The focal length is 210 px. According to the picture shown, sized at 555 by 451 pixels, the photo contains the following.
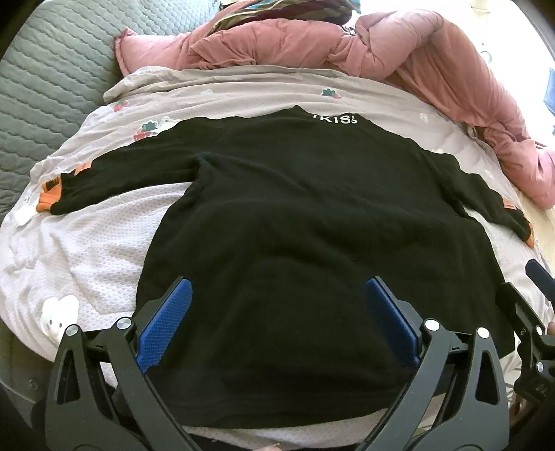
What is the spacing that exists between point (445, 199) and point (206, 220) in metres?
0.339

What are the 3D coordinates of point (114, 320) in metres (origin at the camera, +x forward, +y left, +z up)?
(0.122, 0.131, -0.080)

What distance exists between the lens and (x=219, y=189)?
8.94 inches

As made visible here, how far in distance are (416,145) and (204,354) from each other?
46.8 centimetres

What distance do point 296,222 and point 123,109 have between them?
0.565 meters

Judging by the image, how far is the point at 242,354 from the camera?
12.5cm

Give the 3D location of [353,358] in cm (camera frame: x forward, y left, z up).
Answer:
(12.4, -5.5, -9.8)

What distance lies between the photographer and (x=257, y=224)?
0.615 feet

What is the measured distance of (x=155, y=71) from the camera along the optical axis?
0.451m

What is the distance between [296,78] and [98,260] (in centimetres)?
59.2

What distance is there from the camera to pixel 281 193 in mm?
229

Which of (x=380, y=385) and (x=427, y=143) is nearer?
(x=380, y=385)

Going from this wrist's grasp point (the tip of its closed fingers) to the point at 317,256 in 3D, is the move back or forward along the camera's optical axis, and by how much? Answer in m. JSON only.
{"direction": "forward", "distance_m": 0.049}

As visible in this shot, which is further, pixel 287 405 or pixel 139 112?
pixel 139 112

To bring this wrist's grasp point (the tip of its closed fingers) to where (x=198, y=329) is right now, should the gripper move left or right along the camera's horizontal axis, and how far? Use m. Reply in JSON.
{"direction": "left", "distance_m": 0.056}

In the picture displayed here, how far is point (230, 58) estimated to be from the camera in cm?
46.0

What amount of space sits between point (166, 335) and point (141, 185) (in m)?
0.220

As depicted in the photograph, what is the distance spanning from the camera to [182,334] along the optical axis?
0.129 metres

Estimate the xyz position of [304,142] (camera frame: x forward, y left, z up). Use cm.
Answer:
(30.3, -4.0, 11.7)

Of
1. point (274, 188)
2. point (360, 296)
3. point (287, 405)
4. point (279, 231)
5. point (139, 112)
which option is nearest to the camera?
point (287, 405)

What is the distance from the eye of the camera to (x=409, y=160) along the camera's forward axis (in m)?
0.309

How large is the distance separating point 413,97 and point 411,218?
1.808 feet

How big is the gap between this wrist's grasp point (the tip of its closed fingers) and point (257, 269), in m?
0.041

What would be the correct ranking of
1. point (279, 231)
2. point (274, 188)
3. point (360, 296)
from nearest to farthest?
point (360, 296) < point (279, 231) < point (274, 188)

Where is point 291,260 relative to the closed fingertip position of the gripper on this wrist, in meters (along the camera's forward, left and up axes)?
(0.046, -0.012, 0.003)

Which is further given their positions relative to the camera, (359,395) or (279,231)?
(279,231)

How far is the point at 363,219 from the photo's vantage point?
20.3 cm
